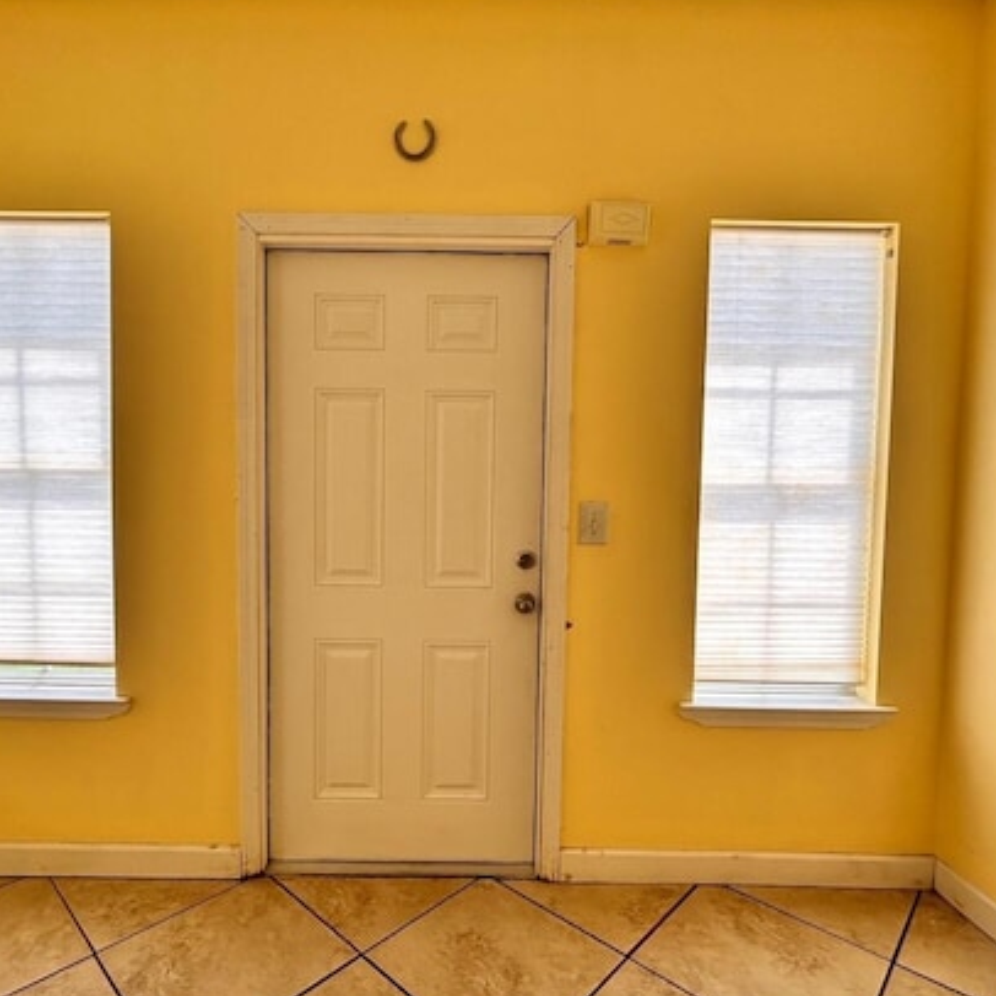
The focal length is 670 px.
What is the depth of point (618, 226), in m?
1.966
